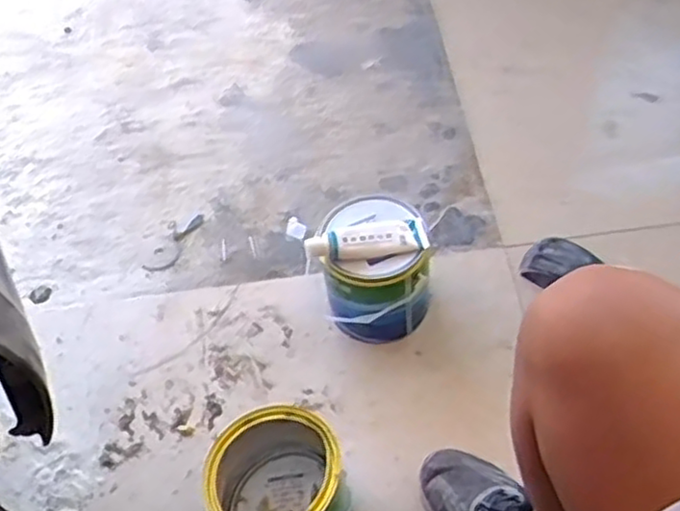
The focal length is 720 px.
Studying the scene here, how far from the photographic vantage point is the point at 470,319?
1082 millimetres

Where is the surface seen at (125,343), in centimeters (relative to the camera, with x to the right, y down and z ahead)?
(-32.2, 13.2, 110.7)

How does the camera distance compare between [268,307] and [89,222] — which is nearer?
[268,307]

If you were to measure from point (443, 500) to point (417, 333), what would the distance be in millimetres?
266

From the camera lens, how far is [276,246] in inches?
46.41

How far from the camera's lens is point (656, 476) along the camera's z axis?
460mm

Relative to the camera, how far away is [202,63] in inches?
58.73

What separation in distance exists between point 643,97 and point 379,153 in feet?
1.702

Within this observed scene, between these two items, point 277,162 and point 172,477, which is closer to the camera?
point 172,477

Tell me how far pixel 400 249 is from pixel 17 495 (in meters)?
0.596

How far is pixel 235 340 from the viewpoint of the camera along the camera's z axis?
1.074 metres

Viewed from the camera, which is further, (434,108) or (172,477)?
(434,108)

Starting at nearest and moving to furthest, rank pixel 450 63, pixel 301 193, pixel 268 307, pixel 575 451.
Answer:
pixel 575 451
pixel 268 307
pixel 301 193
pixel 450 63

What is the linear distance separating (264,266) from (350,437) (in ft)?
1.074

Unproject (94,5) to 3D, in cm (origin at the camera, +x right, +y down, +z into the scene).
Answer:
(-53.9, -55.1, 162.5)

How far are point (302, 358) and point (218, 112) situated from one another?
0.562m

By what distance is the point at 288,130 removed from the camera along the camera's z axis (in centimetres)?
133.5

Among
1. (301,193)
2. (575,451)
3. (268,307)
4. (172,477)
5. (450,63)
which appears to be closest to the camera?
(575,451)

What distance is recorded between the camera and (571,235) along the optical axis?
1.175m

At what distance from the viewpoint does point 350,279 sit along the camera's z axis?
3.137ft

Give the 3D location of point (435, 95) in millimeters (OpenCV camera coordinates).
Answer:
(180, -302, 1365)

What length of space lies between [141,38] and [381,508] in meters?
1.117

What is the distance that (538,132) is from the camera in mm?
1429
